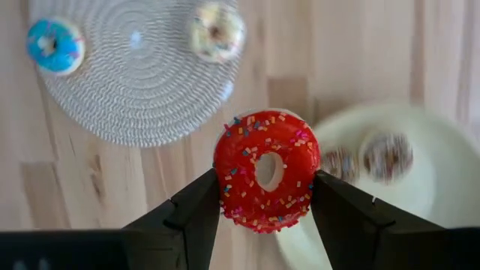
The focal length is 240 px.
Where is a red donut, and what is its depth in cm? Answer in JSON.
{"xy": [265, 208], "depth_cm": 9.2}
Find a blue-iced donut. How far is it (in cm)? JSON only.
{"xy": [55, 43], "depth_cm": 20.7}
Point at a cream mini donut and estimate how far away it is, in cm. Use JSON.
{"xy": [217, 27], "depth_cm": 19.7}
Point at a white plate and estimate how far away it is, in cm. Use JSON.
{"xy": [436, 192], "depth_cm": 23.0}
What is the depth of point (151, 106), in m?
0.226
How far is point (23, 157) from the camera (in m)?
0.248
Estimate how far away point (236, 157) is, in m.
0.089
